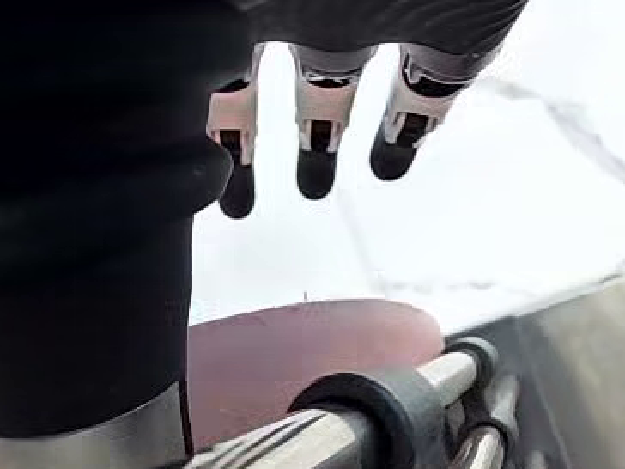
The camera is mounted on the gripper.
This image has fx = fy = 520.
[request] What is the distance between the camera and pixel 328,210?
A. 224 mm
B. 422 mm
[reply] B.
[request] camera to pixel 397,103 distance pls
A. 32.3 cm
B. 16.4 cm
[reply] B.
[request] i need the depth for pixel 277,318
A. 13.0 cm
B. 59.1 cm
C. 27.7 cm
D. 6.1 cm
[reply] A.
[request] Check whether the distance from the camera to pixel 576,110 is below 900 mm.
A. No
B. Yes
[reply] B.
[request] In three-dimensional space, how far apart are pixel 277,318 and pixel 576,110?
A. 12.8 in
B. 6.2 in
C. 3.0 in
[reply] A.
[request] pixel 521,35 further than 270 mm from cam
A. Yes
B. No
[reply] A.
